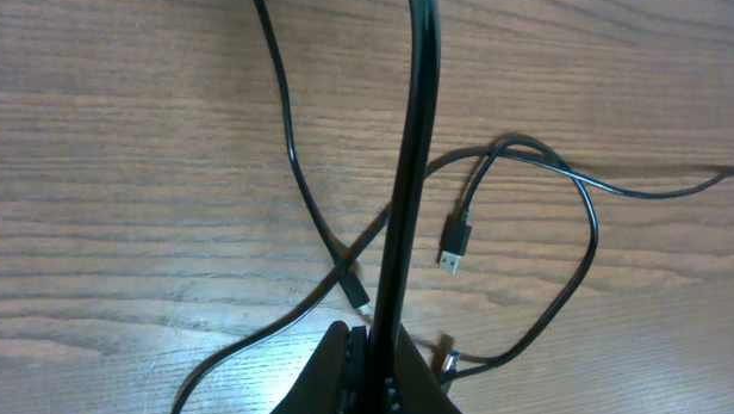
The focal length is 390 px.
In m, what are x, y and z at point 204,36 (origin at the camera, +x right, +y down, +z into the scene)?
(-0.090, -0.094, 0.213)

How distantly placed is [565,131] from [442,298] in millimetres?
150

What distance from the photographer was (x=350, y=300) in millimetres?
247

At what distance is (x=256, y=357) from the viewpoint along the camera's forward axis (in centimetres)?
23.6

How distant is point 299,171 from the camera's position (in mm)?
232

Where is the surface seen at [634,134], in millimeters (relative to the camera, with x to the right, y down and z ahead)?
(207, -56, 297)

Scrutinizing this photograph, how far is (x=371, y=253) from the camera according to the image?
0.25 m

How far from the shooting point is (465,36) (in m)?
0.25

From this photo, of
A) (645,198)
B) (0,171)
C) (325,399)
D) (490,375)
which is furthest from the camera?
(645,198)

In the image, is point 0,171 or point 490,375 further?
point 490,375

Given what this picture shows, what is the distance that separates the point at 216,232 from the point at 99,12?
0.13 metres

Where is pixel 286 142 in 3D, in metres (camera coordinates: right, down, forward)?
(-0.048, -0.038, 0.229)

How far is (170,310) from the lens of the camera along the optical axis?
22.1 centimetres

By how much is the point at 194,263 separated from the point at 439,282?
0.15 metres

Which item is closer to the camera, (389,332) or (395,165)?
(389,332)

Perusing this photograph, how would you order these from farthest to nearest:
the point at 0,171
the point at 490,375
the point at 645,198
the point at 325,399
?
the point at 645,198 > the point at 490,375 > the point at 0,171 > the point at 325,399

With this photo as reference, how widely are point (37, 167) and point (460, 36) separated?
255 mm

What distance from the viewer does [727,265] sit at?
0.34 metres

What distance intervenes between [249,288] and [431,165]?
0.451 feet

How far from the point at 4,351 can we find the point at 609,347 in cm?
40.1

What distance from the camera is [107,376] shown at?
8.46 inches

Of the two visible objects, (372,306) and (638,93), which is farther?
(638,93)

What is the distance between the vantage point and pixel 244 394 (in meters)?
0.24
